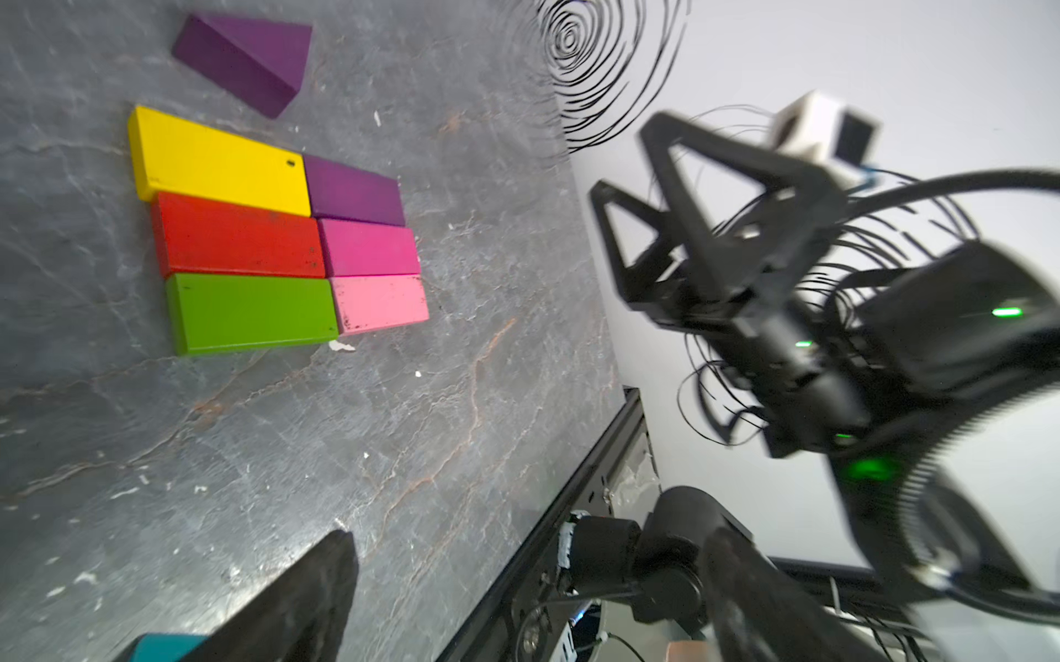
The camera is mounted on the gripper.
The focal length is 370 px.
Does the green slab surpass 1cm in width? Yes.
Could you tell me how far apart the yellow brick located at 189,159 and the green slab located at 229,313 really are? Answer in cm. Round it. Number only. 6
